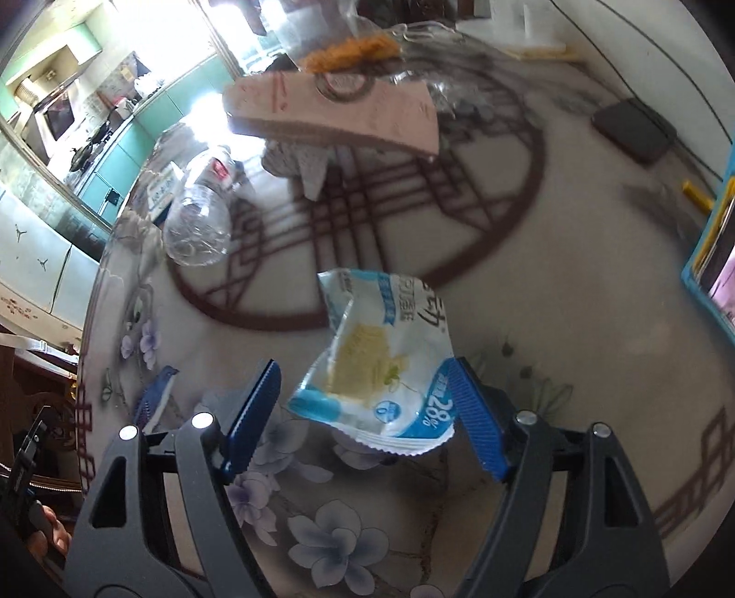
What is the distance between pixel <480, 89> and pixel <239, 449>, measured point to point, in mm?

about 361 millimetres

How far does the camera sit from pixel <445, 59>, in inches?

about 11.5 inches

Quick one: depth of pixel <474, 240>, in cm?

about 16.5 centimetres

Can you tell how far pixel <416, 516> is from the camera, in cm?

about 10.8 centimetres

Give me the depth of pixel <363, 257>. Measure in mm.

about 181 millimetres

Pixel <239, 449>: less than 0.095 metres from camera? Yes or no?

yes

